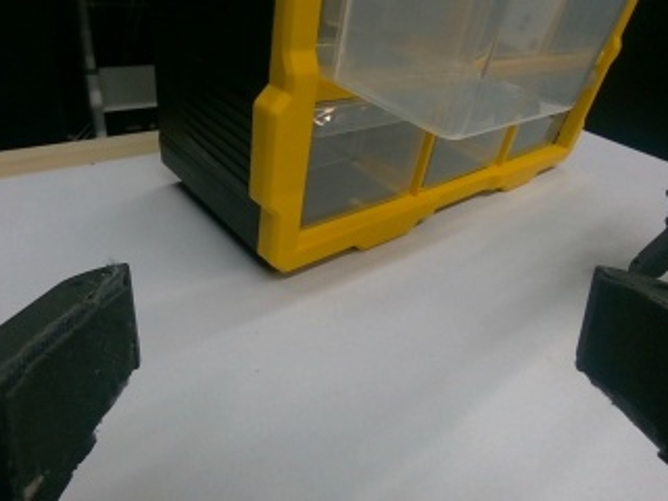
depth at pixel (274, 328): 24.8 centimeters
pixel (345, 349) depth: 24.2 centimeters
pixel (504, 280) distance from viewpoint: 31.5 centimeters
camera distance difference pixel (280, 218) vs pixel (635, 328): 16.6 centimeters
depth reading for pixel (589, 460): 20.9 centimeters
